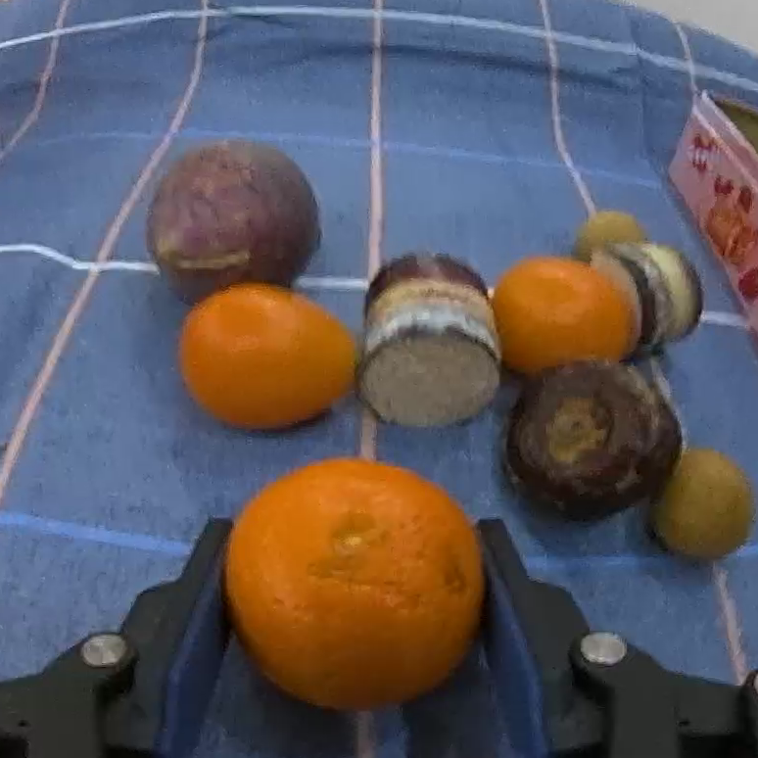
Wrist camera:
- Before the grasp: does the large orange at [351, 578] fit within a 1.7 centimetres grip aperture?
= No
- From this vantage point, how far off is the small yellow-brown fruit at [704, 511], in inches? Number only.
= 4.5
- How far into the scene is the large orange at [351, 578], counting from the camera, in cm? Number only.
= 8.8
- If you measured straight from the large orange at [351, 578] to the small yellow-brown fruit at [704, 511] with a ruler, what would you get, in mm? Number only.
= 84
